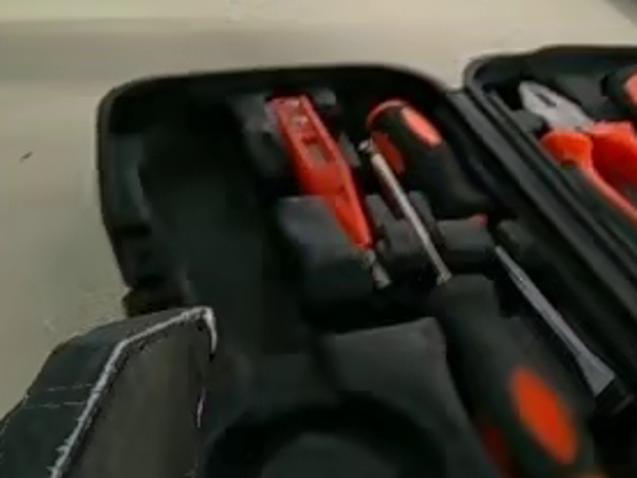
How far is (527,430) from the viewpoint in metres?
0.225

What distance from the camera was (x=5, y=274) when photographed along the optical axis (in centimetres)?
31.7

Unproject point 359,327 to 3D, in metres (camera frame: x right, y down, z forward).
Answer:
(0.014, 0.028, 0.286)

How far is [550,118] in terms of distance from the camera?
37.9 cm

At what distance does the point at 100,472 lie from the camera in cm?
6.9

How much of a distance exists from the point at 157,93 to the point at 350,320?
0.145 metres

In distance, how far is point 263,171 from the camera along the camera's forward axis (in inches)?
13.62

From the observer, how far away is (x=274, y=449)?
0.232m

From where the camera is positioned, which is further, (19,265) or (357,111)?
(357,111)

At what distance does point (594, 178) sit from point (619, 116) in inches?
3.27

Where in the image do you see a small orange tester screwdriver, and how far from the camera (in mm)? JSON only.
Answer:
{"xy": [313, 145], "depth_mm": 357}

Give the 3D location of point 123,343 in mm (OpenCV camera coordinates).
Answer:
(-17, 9, 81)

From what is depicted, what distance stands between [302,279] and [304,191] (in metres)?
0.060

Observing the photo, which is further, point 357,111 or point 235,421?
point 357,111

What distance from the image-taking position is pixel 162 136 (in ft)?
1.234

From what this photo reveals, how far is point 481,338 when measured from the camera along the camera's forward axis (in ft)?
0.838

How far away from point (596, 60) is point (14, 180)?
26.5 cm

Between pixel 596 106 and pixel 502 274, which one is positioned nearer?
pixel 502 274
